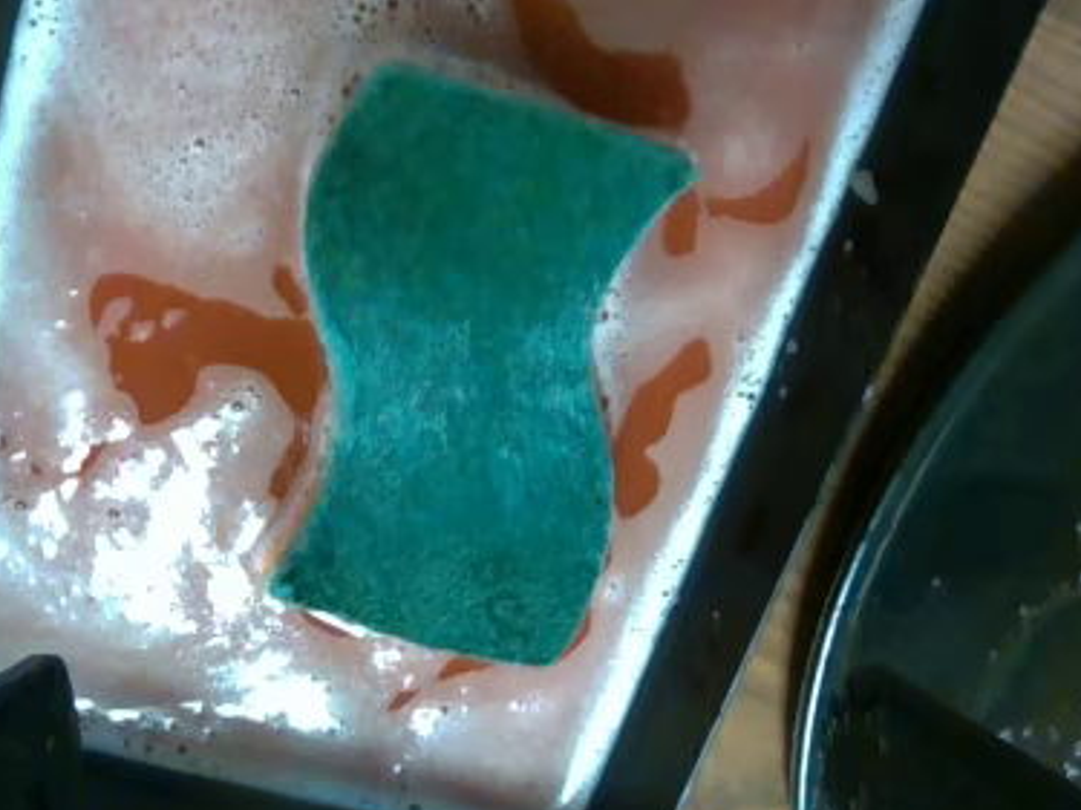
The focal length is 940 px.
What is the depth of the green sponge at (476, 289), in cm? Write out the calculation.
Actual size: about 10.9 cm
Edges: (397, 634), (522, 95)
Size in pixels = sqrt((522 - 397)^2 + (634 - 95)^2) = 553 px
Distance from the camera = focal length * actual size / size in pixels = 940 * 10.9 / 553 = 18.5 cm
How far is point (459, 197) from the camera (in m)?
0.177
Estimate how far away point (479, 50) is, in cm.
19.6
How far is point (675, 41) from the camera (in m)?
0.199
